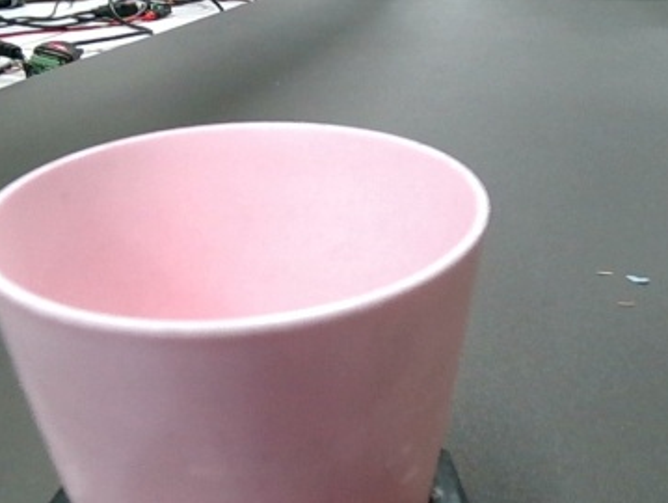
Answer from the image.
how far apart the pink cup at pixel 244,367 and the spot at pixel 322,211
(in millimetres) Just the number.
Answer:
64
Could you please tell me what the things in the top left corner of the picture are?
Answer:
They look like a tangle of black and red cables, with some dark connector-like pieces among them.
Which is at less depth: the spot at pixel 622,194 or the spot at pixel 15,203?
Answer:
spot at pixel 15,203
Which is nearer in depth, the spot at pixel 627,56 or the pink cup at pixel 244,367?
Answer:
pink cup at pixel 244,367
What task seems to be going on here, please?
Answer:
The gripper seems to be picking up, holding or placing a pink cup, though one photo doesn't show which.
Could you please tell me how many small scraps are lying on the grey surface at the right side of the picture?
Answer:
Three small scraps.
